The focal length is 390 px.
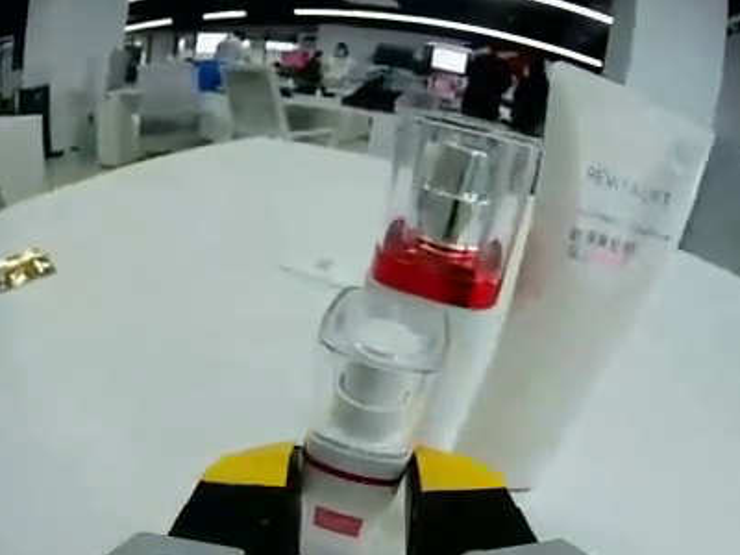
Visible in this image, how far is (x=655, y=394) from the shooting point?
0.260m

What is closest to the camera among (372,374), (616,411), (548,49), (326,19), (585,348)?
(372,374)

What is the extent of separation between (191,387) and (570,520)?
0.230 meters

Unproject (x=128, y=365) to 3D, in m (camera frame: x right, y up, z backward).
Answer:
(-0.153, -0.057, -0.211)

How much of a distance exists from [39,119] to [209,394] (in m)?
2.002

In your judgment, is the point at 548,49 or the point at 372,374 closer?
the point at 372,374

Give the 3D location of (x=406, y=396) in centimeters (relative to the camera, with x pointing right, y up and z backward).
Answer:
(0.9, -2.8, -8.9)

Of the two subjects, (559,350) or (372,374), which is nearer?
(372,374)

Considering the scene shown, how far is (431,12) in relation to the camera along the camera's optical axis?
4045 millimetres

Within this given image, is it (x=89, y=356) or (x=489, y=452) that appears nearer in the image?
(x=489, y=452)

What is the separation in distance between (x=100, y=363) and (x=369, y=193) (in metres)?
0.490

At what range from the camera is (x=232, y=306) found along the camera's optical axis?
0.289 metres

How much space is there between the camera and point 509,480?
0.457ft

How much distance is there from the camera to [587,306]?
0.102m

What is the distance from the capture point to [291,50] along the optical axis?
4686 mm

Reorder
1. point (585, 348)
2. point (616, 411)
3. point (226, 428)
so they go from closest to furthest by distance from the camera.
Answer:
1. point (585, 348)
2. point (226, 428)
3. point (616, 411)

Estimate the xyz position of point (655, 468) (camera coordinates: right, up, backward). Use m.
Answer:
(0.197, -0.131, -0.190)

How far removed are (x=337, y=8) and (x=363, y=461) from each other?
555.0 cm

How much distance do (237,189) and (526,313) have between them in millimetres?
515

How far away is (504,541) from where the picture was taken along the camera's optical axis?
6.1 cm

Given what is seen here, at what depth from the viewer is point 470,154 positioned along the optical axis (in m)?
0.096

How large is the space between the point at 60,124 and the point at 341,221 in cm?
431.2

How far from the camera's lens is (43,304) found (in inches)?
9.25
